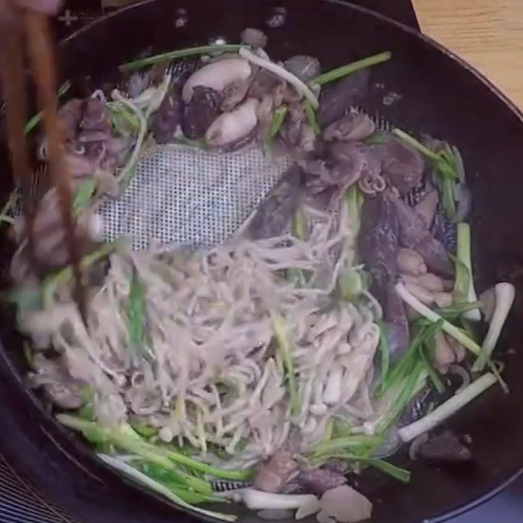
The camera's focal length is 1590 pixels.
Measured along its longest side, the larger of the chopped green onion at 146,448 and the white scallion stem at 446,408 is the chopped green onion.
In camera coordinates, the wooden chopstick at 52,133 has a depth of 735 mm.
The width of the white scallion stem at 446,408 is 9 mm.
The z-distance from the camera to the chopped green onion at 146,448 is 929 mm.
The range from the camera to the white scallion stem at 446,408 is 975 mm.
